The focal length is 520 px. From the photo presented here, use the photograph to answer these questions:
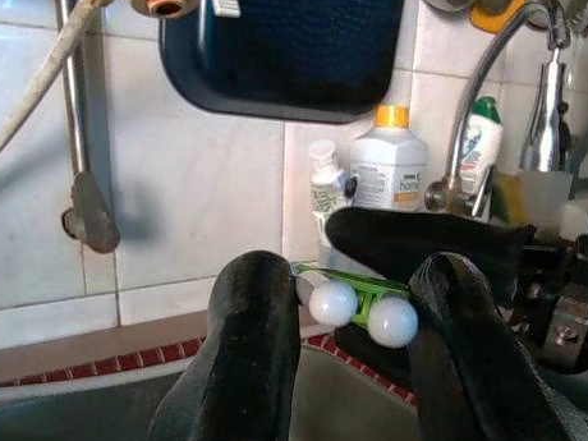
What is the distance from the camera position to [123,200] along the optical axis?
49.3 cm

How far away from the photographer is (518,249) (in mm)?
142

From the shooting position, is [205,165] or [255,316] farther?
[205,165]

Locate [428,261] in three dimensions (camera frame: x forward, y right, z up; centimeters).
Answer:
(10.1, 2.7, -0.8)

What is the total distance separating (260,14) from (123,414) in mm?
375

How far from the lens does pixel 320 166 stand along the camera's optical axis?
50.0 cm

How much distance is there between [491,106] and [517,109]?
0.124m

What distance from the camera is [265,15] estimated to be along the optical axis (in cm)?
49.0

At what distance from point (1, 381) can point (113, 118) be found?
0.238 metres

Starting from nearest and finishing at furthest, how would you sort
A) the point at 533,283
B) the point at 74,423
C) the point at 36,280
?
the point at 533,283 < the point at 74,423 < the point at 36,280

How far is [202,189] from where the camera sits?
53.7 centimetres

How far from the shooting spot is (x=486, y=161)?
68.7 cm

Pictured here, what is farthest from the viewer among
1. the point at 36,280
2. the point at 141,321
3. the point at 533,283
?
the point at 141,321

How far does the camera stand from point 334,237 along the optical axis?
17.6 cm

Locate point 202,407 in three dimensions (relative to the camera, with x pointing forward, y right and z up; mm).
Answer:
(61, -11, -22)

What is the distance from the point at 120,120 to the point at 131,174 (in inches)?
1.94

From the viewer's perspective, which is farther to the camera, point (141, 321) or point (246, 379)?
point (141, 321)

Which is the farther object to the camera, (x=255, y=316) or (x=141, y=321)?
(x=141, y=321)

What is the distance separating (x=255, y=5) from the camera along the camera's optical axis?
481mm

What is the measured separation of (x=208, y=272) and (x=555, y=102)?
40.8cm

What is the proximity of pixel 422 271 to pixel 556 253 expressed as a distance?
2.64 inches

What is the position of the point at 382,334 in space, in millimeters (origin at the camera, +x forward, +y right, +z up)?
(94, 16, -21)

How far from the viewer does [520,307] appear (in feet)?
0.464
